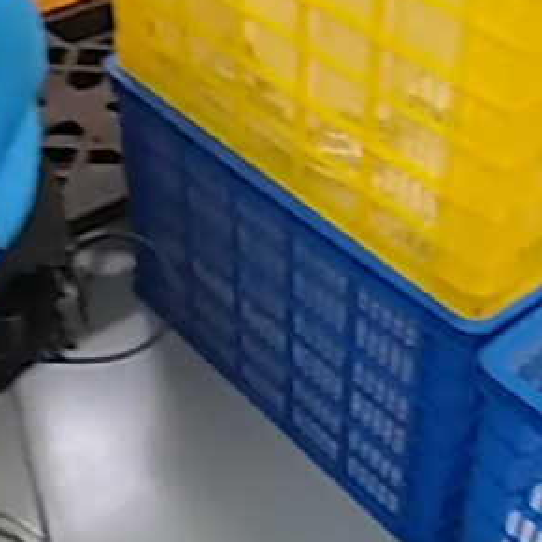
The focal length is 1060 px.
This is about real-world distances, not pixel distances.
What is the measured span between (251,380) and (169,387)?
135mm

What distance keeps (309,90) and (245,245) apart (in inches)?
11.24

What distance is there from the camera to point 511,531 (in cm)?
108.1

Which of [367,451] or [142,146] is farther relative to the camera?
[142,146]

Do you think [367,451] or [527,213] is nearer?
[527,213]

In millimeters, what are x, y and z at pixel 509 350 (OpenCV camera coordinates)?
(236, 79, 1039)

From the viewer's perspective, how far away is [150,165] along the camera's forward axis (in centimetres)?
145.0

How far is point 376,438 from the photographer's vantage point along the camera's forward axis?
1266 mm

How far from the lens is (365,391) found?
4.085 ft

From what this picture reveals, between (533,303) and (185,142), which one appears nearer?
(533,303)

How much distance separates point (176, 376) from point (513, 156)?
0.719 meters

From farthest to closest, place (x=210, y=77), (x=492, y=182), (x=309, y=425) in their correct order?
(x=309, y=425)
(x=210, y=77)
(x=492, y=182)

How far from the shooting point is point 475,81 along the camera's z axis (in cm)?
88.7

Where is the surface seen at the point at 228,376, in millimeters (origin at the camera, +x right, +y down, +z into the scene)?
(-58, 148, 1505)

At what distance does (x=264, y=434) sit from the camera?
4.784 feet

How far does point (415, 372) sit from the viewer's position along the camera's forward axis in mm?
1136

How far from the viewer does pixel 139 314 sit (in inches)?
65.69

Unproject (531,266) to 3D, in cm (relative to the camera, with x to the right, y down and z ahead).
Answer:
(26.3, -0.4, 105.4)

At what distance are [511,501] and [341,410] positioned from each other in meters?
0.298

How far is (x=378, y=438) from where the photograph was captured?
1.262m

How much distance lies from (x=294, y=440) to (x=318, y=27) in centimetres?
60.8

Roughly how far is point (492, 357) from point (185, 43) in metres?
0.533

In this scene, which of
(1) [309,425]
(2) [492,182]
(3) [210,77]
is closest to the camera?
(2) [492,182]
